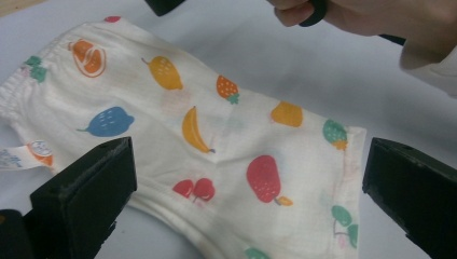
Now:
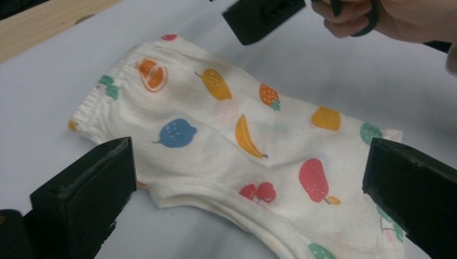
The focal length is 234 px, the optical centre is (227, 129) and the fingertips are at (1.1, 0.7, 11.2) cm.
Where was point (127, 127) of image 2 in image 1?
[48, 112]
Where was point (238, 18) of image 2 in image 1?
out of view
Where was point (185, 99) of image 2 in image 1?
[127, 87]
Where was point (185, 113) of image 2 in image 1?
[125, 102]
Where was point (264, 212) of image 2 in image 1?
[200, 211]
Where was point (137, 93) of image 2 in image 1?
[67, 76]
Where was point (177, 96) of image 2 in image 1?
[117, 83]
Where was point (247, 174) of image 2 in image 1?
[183, 168]
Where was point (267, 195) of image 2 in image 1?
[205, 193]
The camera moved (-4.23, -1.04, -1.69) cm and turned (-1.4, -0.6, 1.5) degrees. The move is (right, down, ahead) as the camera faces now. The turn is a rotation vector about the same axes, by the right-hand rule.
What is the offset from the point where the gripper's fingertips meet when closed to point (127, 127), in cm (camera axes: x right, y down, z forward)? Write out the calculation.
In image 1: (48, 112)
Lens distortion: small
Without the rotation = (48, 112) rotated by (1.4, 0.6, -1.5) degrees = (51, 111)
Disparity in x = 51 - 127 = -76 px
Pixels from centre = 51 - 227 = -176 px
Depth = (focal length * move right - pixels from centre * move ahead) / disparity = (234 * (-4.23) - (-176) * (-1.69)) / (-76) = (-989.82 - 297.44) / (-76) = -1287.26 / (-76) = 16.9 cm
Right of the camera = (x - centre x) * depth / focal length = (127 - 227) * 16.9 / 234 = -7.2 cm
Down from the camera = (y - centre y) * depth / focal length = (127 - 129) * 16.9 / 234 = -0.1 cm
From the fingertips = (right, down, depth) - fingertips = (-7.2, -0.1, 16.9) - (1.1, 0.7, 11.2) = (-8.3, -0.8, 5.7) cm
Is that point where the fingertips would close? no
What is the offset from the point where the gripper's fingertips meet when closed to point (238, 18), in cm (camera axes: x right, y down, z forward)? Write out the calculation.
In image 1: out of view, so can't triangulate
Depth by eye: about 13.9 cm
Right of the camera = (x - centre x) * depth / focal length = (238 - 227) * 13.9 / 234 = 0.7 cm
Down from the camera = (y - centre y) * depth / focal length = (18 - 129) * 13.9 / 234 = -6.6 cm
From the fingertips = (right, down, depth) - fingertips = (0.7, -6.6, 13.9) - (1.1, 0.7, 11.2) = (-0.4, -7.3, 2.7) cm
Is that point where the fingertips would close? no
